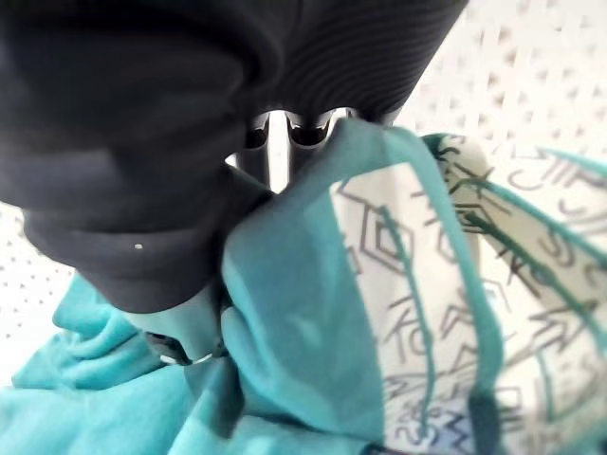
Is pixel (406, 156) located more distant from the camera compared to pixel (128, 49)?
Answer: Yes
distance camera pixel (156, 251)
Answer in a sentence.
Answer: The estimated depth of pixel (156, 251) from the camera is 6.4 centimeters.
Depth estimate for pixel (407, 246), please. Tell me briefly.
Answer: The distance from the camera to pixel (407, 246) is 7.2 centimeters.
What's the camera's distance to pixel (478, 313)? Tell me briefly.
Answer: Judging by eye, pixel (478, 313) is 7.5 centimeters from the camera.
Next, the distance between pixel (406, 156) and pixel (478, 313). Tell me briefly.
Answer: Pixel (406, 156) and pixel (478, 313) sit about 4.5 centimeters from each other.
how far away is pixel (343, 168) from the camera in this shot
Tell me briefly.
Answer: Pixel (343, 168) sits 6.9 centimeters from the camera.
